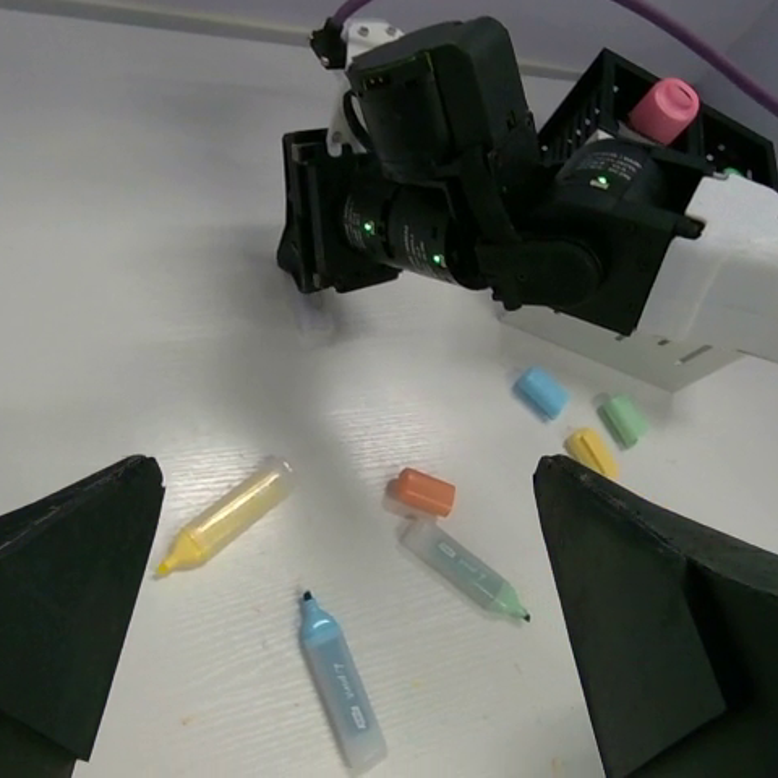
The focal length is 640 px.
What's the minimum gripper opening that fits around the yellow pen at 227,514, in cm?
2.4 cm

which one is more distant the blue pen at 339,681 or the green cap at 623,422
The green cap is further away.

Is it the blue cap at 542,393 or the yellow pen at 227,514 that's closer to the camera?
The yellow pen is nearer the lens.

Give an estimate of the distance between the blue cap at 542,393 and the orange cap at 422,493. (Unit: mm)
Around 146 mm.

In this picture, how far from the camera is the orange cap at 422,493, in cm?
Looks like 42.9 cm.

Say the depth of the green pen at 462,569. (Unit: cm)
It's 42.2 cm away.

